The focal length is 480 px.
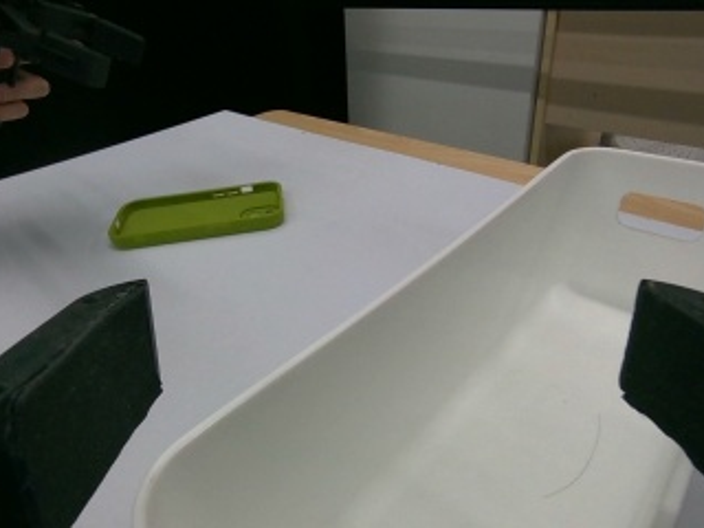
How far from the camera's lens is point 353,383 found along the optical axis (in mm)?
169

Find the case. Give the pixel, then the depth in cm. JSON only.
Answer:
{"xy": [199, 212], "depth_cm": 44.3}

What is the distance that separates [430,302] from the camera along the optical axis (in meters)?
0.191

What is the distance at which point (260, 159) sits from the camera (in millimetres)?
559

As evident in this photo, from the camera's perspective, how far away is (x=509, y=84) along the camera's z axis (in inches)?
56.75

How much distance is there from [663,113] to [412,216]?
3.930ft

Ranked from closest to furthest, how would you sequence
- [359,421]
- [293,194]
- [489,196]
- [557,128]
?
1. [359,421]
2. [489,196]
3. [293,194]
4. [557,128]

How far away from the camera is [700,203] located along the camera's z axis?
0.787 feet

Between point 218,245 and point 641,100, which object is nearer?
point 218,245

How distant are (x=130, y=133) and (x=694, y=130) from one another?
139.5cm

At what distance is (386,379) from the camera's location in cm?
18.5

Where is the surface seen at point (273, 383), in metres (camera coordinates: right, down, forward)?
(-0.023, 0.035, 0.137)

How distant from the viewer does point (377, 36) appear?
63.53 inches

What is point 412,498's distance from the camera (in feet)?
0.655

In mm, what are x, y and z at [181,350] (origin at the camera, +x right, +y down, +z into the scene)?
(-104, 53, 289)

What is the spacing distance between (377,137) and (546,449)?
0.504 m

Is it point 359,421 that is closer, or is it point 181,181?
point 359,421

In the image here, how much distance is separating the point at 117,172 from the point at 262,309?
35.2 centimetres
